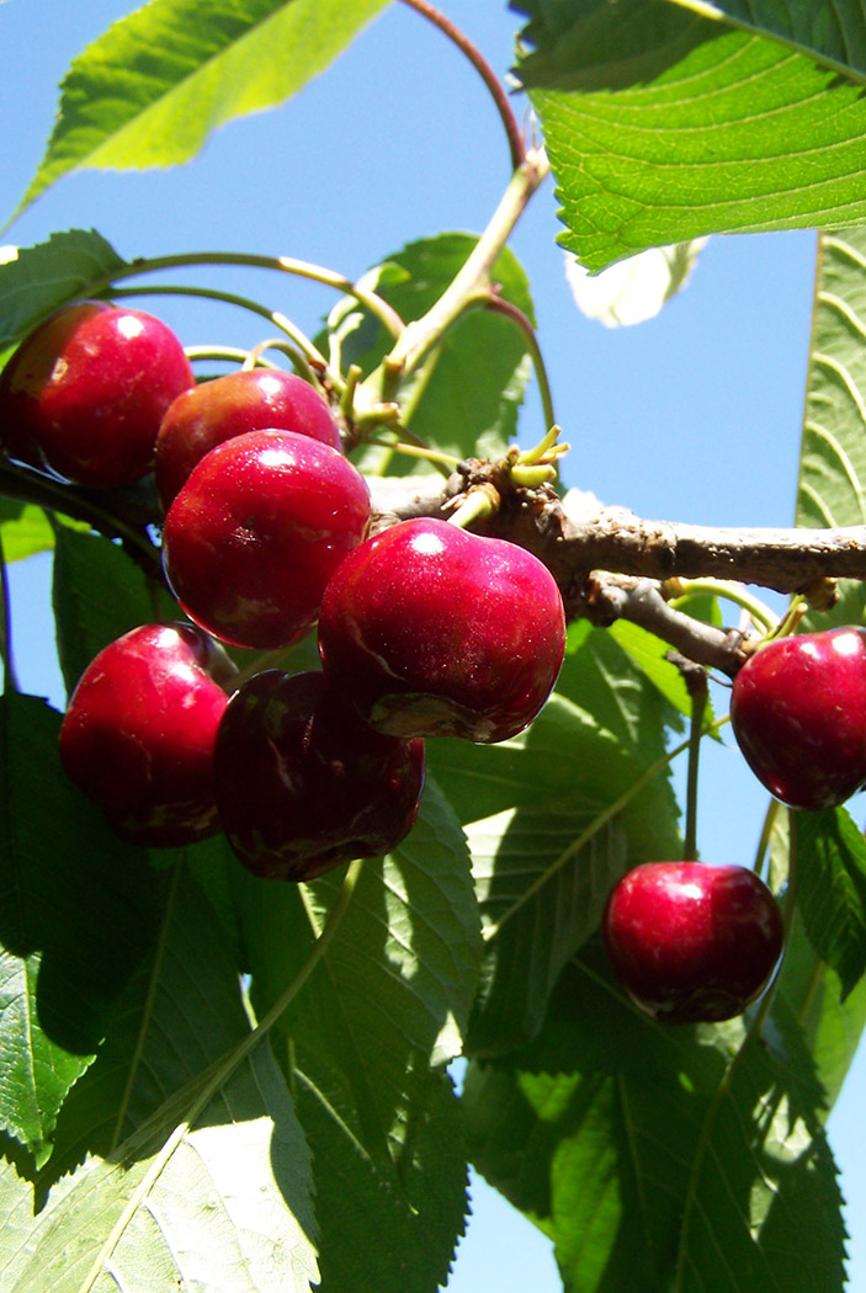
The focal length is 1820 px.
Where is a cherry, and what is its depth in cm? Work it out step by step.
Location: (444, 632)
Edges: (322, 604), (559, 661)
Size in the image = sqrt((559 - 322)^2 + (661 - 604)^2) = 244 px
True size: about 2.3 cm
Distance from the camera = focal length * true size / size in the image = 1820 * 2.3 / 244 = 17.2 cm
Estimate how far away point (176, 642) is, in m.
0.196
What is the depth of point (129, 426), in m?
0.206
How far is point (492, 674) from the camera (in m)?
0.168
